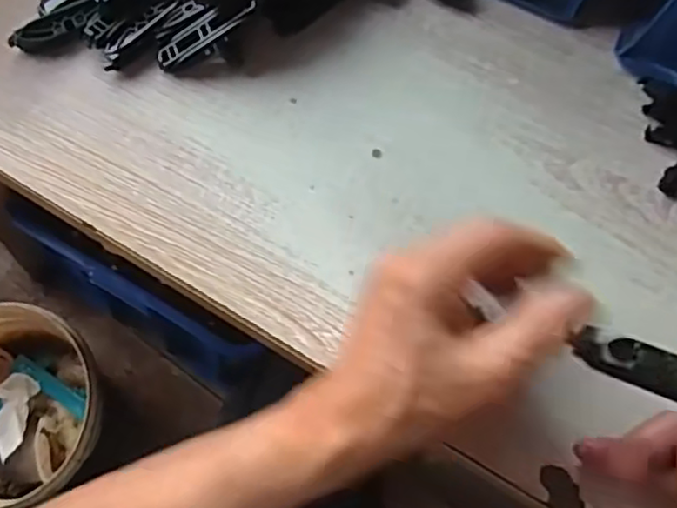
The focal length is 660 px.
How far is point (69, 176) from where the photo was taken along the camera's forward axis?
1.308ft

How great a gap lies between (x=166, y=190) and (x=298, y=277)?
9.9 centimetres

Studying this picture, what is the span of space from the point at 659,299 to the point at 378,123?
190 millimetres

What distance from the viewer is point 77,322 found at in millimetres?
1104

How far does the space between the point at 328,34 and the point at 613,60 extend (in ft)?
0.628

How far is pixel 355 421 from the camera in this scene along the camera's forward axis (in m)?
0.321

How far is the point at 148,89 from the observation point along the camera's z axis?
427mm

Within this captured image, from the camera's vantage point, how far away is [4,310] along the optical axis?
886 millimetres

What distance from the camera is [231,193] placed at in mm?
416

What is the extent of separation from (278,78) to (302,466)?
25.3 cm

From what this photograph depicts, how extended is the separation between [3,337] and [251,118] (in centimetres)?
73.6

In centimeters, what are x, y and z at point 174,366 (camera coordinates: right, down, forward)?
(-28.0, 18.8, 110.4)

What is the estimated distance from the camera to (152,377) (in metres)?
1.109

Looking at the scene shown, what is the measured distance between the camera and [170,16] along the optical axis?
1.405ft

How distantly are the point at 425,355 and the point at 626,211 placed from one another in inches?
8.07

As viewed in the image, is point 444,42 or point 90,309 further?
point 90,309

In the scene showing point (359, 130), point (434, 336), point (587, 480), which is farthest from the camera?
point (359, 130)

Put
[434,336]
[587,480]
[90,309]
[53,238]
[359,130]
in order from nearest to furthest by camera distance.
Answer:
[434,336] < [587,480] < [359,130] < [53,238] < [90,309]

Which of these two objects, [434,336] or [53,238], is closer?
[434,336]

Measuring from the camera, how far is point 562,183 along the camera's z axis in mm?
451

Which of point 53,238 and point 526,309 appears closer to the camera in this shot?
point 526,309

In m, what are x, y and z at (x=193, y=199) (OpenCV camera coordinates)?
(-0.093, -0.035, 0.410)

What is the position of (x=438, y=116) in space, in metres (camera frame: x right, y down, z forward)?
(0.062, -0.093, 0.456)
